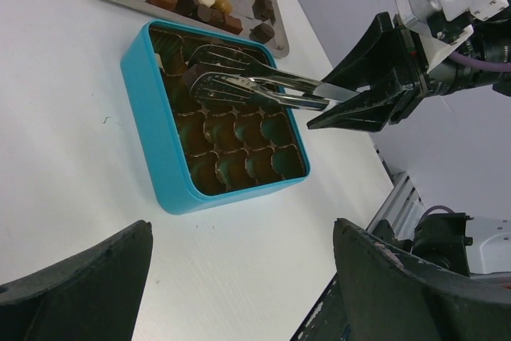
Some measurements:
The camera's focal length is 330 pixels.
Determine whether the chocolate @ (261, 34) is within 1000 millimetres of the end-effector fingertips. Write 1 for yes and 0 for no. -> 1
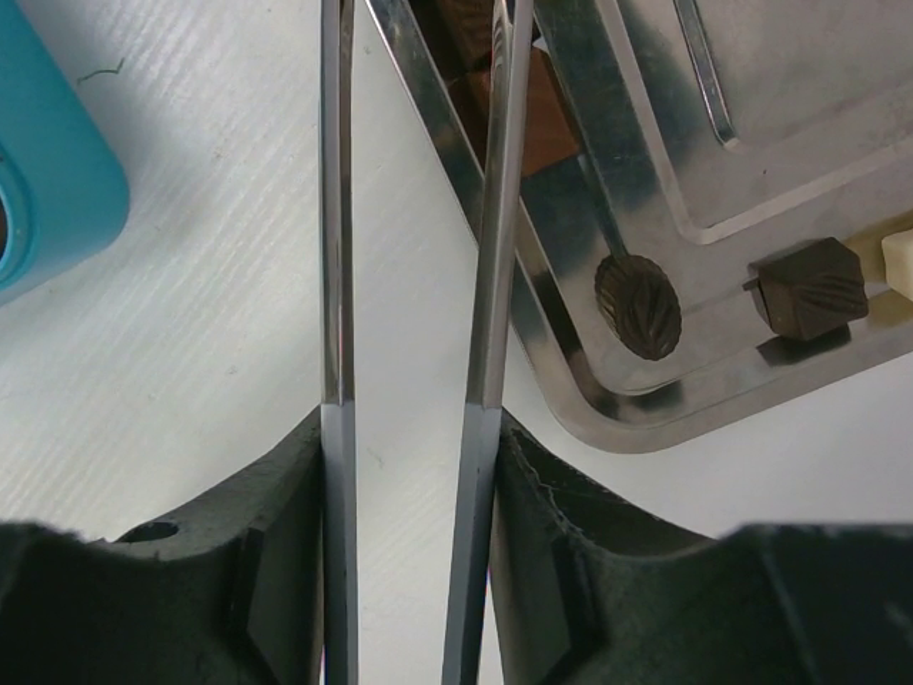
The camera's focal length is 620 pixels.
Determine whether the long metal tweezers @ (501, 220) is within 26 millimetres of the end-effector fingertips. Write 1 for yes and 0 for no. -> 0
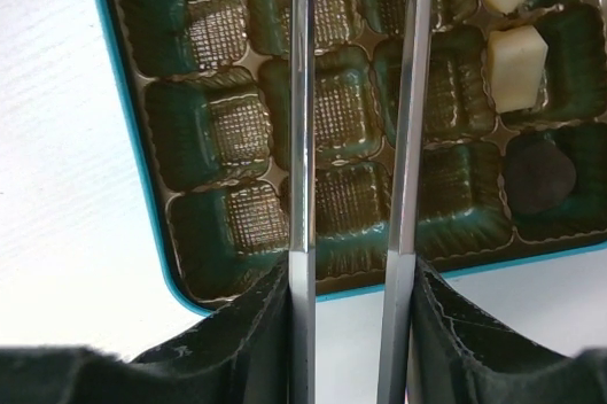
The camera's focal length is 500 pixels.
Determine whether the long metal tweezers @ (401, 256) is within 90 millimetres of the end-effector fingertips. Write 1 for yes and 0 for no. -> 1
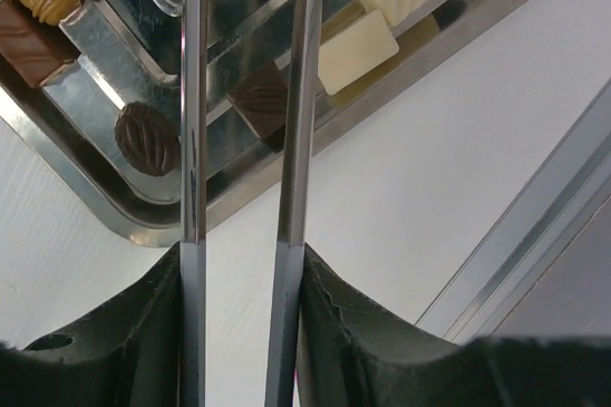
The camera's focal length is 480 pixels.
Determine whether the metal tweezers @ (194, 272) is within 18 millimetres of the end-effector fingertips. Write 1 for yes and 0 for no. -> 0
